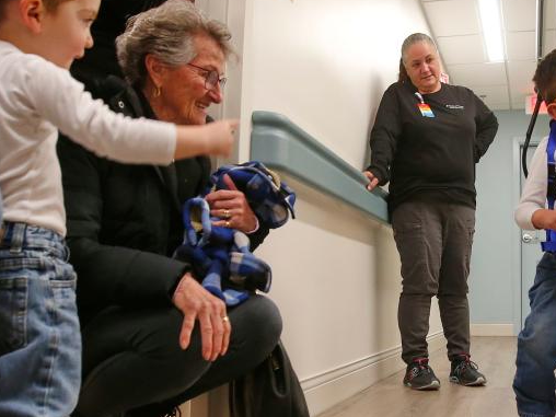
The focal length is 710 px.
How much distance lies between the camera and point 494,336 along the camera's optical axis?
258 inches

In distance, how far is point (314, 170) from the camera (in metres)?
2.05

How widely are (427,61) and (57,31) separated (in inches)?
99.6

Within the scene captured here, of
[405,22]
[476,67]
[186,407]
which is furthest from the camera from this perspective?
[476,67]

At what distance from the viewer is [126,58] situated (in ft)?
4.73

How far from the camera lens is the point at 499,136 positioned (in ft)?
23.3

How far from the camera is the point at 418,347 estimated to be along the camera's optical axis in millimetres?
2905

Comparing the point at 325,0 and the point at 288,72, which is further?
the point at 325,0

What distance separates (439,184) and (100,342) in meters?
2.19

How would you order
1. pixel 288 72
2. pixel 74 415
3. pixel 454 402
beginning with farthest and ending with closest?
pixel 454 402
pixel 288 72
pixel 74 415

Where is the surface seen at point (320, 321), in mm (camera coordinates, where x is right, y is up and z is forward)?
(136, -364, 2276)

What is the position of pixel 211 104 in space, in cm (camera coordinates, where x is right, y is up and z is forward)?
(-14, 23, 155)

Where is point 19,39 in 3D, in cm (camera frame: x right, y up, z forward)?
(-32, 21, 90)

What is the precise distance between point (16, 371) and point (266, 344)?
25.2 inches

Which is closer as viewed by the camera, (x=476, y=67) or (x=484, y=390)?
(x=484, y=390)

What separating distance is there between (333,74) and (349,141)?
14.8 inches

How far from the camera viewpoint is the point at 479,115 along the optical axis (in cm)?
345

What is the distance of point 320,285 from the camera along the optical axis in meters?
2.29

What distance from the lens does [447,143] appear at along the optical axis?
10.4ft

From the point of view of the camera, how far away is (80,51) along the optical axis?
0.95 meters

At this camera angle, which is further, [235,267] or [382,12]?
[382,12]

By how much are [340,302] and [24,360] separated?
6.02ft

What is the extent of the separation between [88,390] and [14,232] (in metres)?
0.44
